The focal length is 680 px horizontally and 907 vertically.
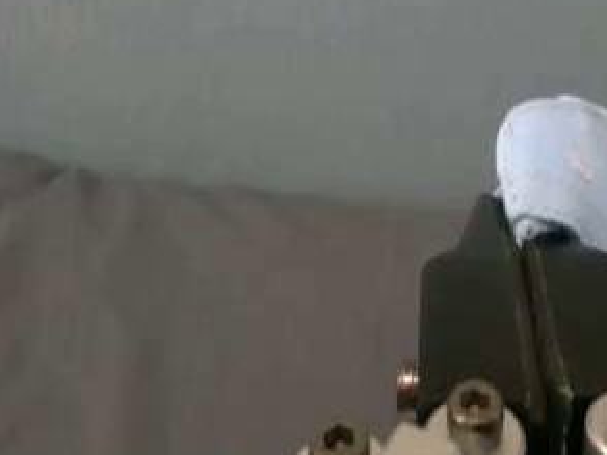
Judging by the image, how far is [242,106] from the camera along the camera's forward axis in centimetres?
48.1

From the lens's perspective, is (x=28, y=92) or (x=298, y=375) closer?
(x=298, y=375)

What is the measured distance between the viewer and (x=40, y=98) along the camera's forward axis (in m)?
0.51

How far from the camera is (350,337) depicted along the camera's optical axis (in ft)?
1.13

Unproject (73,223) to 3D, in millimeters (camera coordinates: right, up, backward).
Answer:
(-133, 2, -439)

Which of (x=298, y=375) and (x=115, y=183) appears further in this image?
(x=115, y=183)

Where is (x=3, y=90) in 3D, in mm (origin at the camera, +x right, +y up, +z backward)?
(-200, 70, -513)

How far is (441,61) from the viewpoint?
43.9 cm

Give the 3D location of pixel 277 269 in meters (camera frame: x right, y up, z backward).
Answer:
(-0.012, -0.018, -0.393)

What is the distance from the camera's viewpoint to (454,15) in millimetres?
425

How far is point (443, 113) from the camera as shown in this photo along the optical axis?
0.45 m

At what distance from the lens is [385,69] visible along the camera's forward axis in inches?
17.68

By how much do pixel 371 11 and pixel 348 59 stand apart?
30 millimetres

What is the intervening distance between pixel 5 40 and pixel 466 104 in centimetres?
31.0

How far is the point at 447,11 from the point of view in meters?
0.42

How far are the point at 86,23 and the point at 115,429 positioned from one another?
0.780 ft

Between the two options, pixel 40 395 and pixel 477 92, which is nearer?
pixel 40 395

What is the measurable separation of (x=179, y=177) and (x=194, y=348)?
18.0 cm

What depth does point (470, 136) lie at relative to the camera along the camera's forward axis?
45.5 cm

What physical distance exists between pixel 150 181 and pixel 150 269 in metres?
0.10

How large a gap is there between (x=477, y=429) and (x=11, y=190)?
1.426 ft
